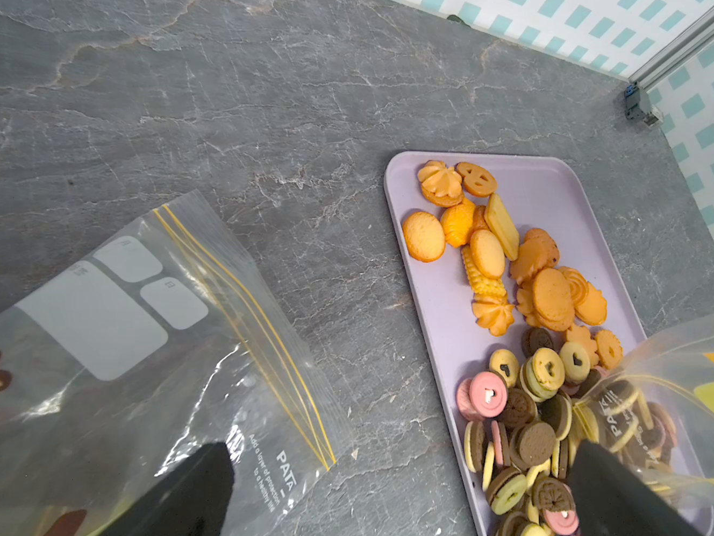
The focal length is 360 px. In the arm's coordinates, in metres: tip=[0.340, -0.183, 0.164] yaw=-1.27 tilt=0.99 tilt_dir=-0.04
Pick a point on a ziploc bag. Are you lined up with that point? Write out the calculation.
Ziploc bag: at (151, 358)
Going straight down, the gripper lands at: (289, 452)
Offset right in the picture ≈ -0.072 m
Offset up in the picture ≈ 0.035 m
Picture right, in the arm's axes = (cos(yaw), sin(yaw)) = (cos(-1.27), sin(-1.27)) = (0.296, -0.955)
Picture up, in the arm's axes = (-sin(yaw), cos(yaw)) = (0.955, 0.296)
Move = offset right * picture right + offset up * picture up = -0.072 * (0.296, -0.955) + 0.035 * (0.955, 0.296) = (0.012, 0.079) m
Goal = tip + move = (0.340, -0.183) + (0.012, 0.079) = (0.352, -0.104) m
Distance to move = sqrt(0.012^2 + 0.079^2) = 0.080 m
Lined up (within 0.02 m)? 0.080 >= 0.02, so no
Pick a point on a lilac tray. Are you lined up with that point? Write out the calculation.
Lilac tray: at (538, 183)
Going straight down, the gripper lands at: (289, 452)
Offset right in the picture ≈ 0.253 m
Offset up in the picture ≈ 0.259 m
Picture right, in the arm's axes = (cos(yaw), sin(yaw)) = (cos(-1.27), sin(-1.27)) = (0.296, -0.955)
Picture up, in the arm's axes = (-sin(yaw), cos(yaw)) = (0.955, 0.296)
Move = offset right * picture right + offset up * picture up = 0.253 * (0.296, -0.955) + 0.259 * (0.955, 0.296) = (0.322, -0.165) m
Goal = tip + move = (0.340, -0.183) + (0.322, -0.165) = (0.662, -0.348) m
Distance to move = sqrt(0.322^2 + (-0.165)^2) = 0.362 m
Lined up (within 0.02 m)? 0.362 >= 0.02, so no
